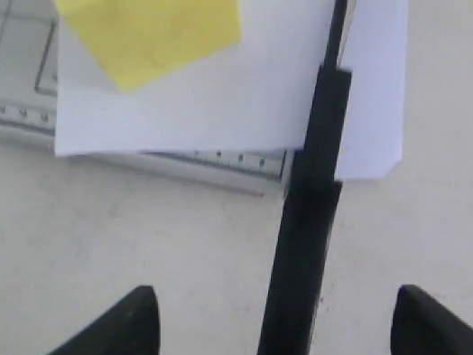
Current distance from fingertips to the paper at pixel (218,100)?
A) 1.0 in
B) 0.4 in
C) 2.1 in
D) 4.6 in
D

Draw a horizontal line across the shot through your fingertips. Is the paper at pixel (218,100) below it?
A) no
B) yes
A

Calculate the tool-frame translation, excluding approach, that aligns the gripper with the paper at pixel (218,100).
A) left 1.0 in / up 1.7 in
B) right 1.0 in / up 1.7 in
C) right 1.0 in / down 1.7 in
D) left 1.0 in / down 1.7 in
A

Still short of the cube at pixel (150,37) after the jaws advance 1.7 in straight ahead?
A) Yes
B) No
A

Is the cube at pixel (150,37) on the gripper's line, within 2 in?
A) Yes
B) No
B

